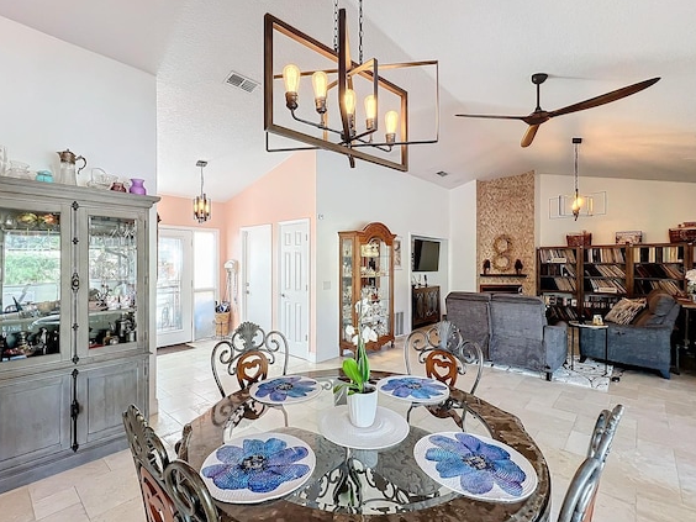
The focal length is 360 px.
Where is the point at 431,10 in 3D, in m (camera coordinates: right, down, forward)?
(0.63, -1.91, 2.80)

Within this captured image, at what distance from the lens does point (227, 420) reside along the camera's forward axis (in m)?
1.66

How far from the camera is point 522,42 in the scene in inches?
117

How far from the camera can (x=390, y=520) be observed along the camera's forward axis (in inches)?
40.6

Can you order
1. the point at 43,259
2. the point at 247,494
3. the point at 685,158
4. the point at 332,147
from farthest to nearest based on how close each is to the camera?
the point at 685,158 > the point at 43,259 > the point at 332,147 > the point at 247,494

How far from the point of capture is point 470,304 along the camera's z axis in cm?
521

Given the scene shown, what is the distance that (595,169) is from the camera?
22.8 ft

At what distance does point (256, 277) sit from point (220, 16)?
428 cm

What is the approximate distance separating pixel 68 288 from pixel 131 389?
949mm

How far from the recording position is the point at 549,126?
16.1 feet

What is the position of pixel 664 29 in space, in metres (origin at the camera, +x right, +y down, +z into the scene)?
(2.07, -1.52, 2.48)

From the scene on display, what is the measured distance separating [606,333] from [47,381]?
6257mm

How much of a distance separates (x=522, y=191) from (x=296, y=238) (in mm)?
5588

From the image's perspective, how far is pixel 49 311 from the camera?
8.16ft

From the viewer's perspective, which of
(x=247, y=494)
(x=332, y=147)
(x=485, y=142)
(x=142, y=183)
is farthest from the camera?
(x=485, y=142)

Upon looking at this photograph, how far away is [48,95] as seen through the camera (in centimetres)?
274

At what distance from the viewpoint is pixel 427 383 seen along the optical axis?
216cm

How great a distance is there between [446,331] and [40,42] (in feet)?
12.4

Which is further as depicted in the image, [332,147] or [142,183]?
[142,183]

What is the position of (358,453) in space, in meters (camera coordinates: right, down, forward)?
(0.04, 0.78, 1.43)

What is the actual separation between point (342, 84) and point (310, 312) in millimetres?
3948

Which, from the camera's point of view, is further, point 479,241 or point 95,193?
point 479,241

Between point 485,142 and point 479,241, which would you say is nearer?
point 485,142
